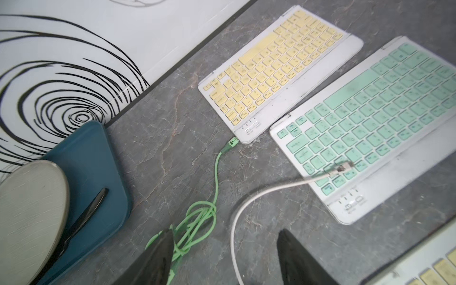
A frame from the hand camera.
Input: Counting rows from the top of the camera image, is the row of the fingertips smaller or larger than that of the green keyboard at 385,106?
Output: larger
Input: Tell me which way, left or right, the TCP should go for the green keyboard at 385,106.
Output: right
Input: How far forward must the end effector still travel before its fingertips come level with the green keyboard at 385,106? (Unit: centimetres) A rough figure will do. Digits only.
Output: 15
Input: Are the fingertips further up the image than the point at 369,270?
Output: yes
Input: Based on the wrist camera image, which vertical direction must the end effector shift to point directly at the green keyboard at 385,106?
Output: up
